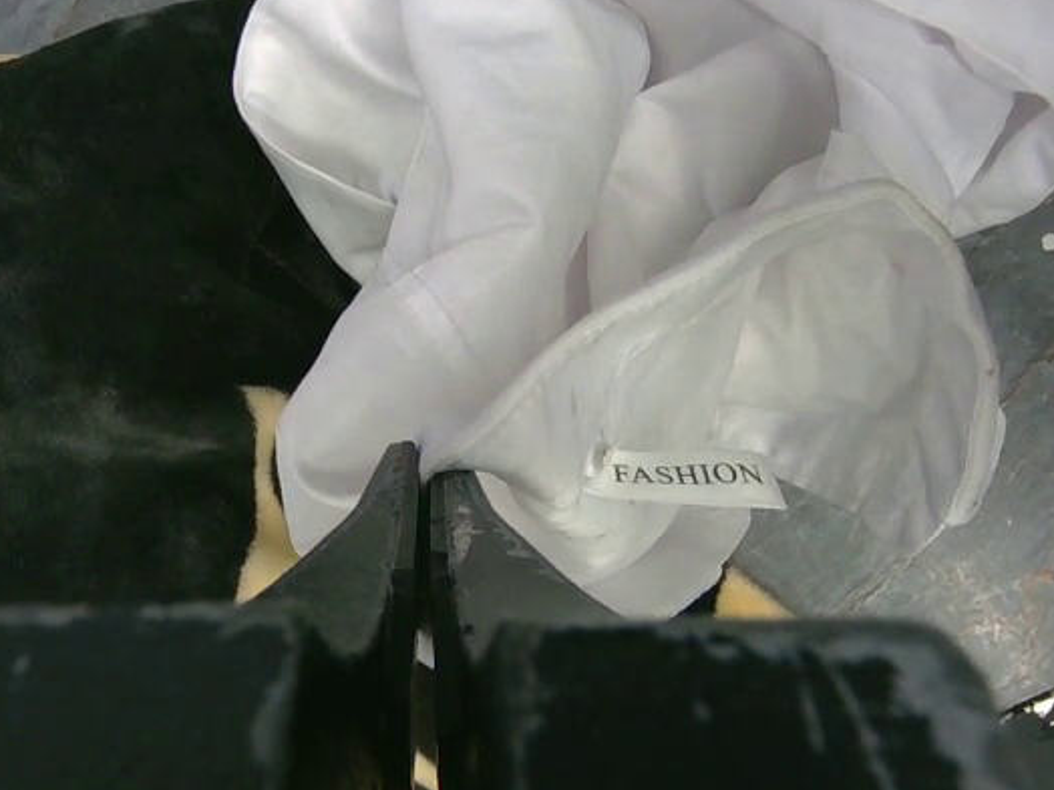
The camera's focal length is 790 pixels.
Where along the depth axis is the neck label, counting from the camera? The depth is 15.3 cm.
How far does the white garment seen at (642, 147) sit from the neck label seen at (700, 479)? About 14.7 cm.
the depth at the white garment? Estimated at 26.4 cm.
